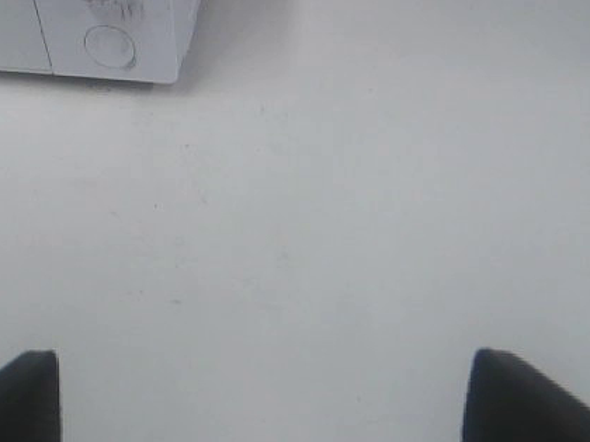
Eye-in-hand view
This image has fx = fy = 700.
- Pick the nearer of point column 499, row 149 and point column 177, row 358.
A. point column 177, row 358 B. point column 499, row 149
- A
- Between point column 377, row 97 and point column 66, row 260, what's the distance?
A. 10.4 inches B. 22.1 inches
- A
- Is point column 587, row 111 farther from the camera than point column 516, row 265?
A. Yes B. No
- A
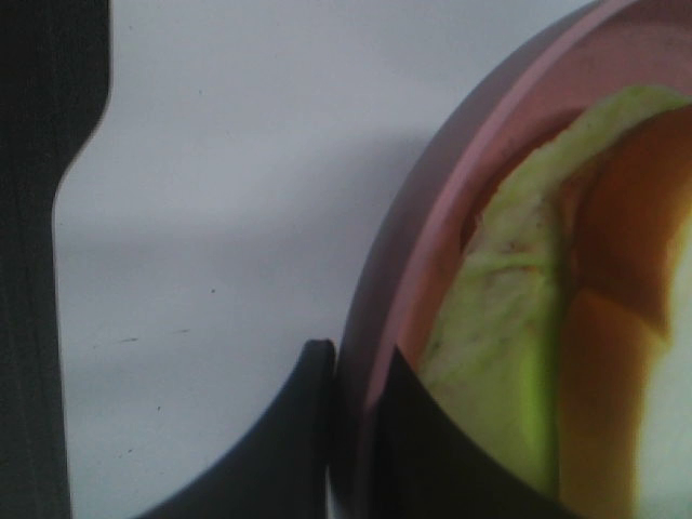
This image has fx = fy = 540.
- Pick the nearer of point column 360, row 24 and point column 114, row 66.
A. point column 360, row 24 B. point column 114, row 66
- B
- Between point column 360, row 24 and point column 561, row 278, what's the distance?
A. 7.8 inches B. 16.9 inches
- A
- Is point column 561, row 278 farther from the camera than point column 317, row 471?
A. No B. Yes
- B
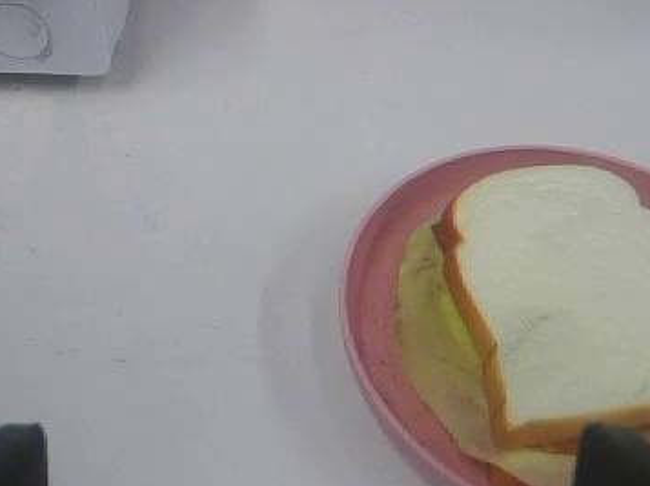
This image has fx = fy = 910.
- Pick the nearer of point column 257, row 425 and point column 372, row 28.
A. point column 257, row 425 B. point column 372, row 28
- A
- Between point column 372, row 28 and point column 8, row 259, what's the distance?
A. 10.7 inches B. 5.7 inches C. 3.0 inches
- A
- Is point column 8, row 259 farther from the camera than point column 312, row 17?
A. Yes B. No
- B
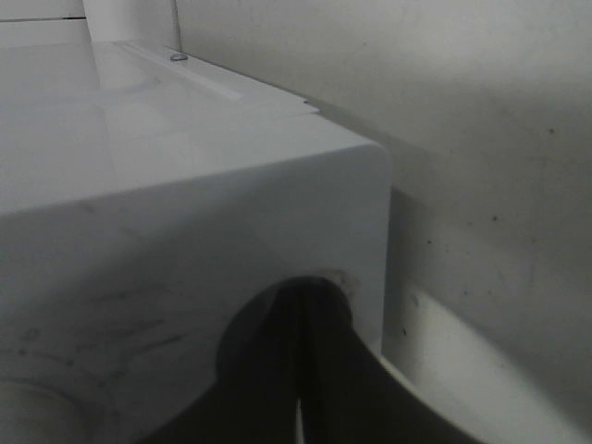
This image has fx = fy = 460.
- Pick the nearer of point column 428, row 164 and point column 563, row 171.
A. point column 428, row 164 B. point column 563, row 171
- B
- Between point column 563, row 171 and point column 569, row 297, what's the distance?
A. 5.4 inches B. 1.0 inches C. 3.1 inches D. 1.7 inches
- B
